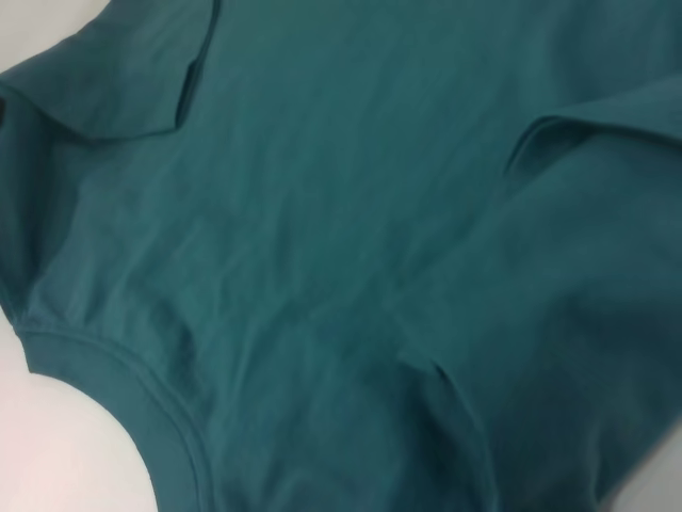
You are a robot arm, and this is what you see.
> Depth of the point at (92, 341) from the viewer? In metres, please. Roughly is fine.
0.34 metres.
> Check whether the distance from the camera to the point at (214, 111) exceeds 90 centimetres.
No.
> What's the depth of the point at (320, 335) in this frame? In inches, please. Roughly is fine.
11 inches.
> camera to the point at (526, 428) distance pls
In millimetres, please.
203 millimetres.
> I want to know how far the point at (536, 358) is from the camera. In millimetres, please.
204 millimetres.
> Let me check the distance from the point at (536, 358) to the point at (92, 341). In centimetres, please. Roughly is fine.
24 centimetres.
